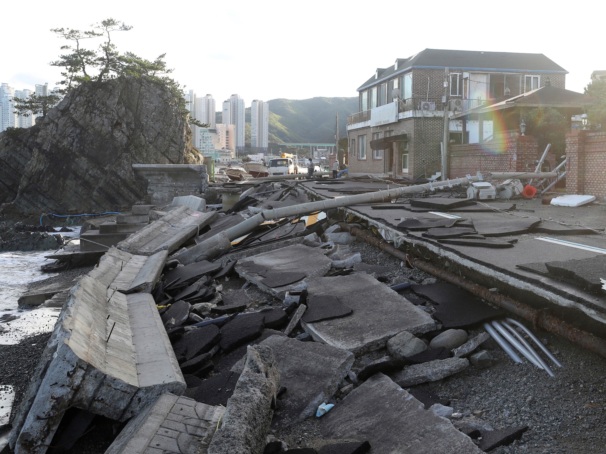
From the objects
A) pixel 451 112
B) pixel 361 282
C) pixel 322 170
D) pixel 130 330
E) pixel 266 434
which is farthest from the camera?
pixel 322 170

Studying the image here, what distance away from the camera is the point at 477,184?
12453 mm

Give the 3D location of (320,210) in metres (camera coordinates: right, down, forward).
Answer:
(0.40, -0.37, 10.87)

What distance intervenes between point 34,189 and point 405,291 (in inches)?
1310

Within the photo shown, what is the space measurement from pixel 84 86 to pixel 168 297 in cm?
3216

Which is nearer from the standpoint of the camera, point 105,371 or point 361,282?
point 105,371

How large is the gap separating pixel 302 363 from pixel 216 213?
39.1ft

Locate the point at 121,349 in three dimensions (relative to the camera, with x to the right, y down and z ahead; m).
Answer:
(-1.52, 1.03, 3.96)

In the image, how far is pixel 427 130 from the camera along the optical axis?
28.5 m

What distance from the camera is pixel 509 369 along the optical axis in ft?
13.1

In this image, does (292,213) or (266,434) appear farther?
(292,213)

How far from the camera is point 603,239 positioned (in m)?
6.32

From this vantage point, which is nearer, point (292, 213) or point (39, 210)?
point (292, 213)

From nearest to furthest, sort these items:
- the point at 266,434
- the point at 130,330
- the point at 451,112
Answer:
the point at 266,434, the point at 130,330, the point at 451,112

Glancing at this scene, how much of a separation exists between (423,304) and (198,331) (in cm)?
255

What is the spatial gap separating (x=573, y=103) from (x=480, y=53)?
1395 cm

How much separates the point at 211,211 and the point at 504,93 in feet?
74.6

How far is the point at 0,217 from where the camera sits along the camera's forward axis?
95.1 ft

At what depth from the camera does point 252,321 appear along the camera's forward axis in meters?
5.20

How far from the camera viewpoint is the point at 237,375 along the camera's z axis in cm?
396

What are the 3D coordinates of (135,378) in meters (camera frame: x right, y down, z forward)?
(-1.24, 1.13, 3.52)

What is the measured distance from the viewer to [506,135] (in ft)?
55.6

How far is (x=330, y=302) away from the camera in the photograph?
535 cm
